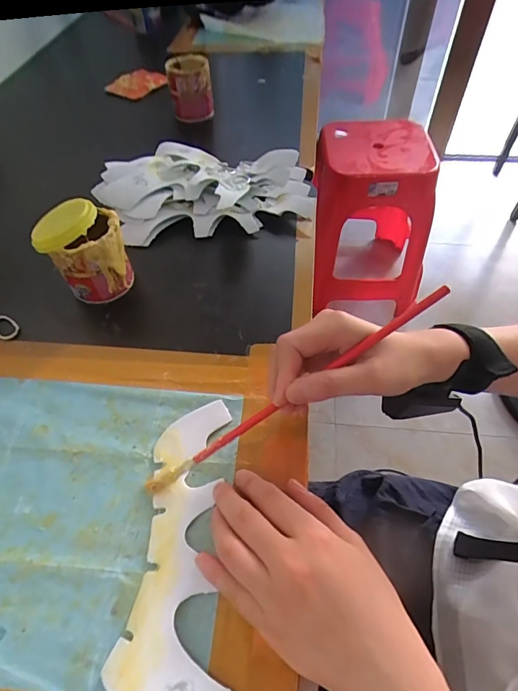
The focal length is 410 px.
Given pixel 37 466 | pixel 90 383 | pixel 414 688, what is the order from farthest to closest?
pixel 90 383 → pixel 37 466 → pixel 414 688

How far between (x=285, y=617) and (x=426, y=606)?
9.47 inches

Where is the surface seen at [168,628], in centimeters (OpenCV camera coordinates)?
(-5.5, 17.2, 25.0)

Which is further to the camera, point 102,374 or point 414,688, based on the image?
point 102,374

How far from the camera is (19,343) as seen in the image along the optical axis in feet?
1.282

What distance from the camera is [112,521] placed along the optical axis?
0.295 meters

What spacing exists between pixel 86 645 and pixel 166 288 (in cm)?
30.3

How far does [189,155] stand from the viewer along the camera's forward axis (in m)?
0.551

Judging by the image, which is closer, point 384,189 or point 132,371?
point 132,371

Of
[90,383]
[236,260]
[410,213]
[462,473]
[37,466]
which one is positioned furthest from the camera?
[410,213]

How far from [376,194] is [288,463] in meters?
0.945

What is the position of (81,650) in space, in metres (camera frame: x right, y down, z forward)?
(-0.108, 0.186, 0.251)

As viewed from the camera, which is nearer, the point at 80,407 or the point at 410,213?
the point at 80,407

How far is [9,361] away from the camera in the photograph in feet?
1.239

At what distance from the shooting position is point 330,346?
278mm

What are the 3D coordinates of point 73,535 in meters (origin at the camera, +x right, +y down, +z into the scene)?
(-0.131, 0.134, 0.290)

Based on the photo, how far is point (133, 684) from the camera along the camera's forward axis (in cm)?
23.1

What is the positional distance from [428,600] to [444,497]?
137mm

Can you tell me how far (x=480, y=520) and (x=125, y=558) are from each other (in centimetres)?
35.6

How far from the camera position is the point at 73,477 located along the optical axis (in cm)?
31.5

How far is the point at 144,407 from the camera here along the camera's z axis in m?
0.348

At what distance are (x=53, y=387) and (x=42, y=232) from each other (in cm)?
14.0

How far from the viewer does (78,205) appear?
1.264 ft
